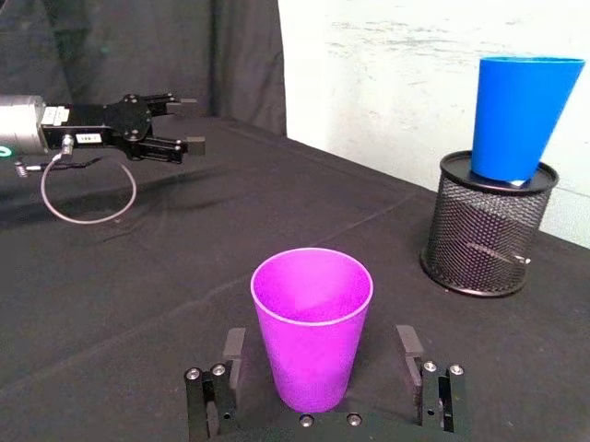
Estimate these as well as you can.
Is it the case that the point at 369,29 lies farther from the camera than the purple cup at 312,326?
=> Yes.
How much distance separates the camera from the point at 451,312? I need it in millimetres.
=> 285 millimetres.
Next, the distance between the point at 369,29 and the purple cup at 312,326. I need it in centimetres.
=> 83.5 centimetres.
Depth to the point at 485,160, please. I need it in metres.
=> 0.270 metres.
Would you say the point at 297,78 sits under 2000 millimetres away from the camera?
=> Yes.
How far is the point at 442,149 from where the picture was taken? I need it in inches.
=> 30.0 inches.
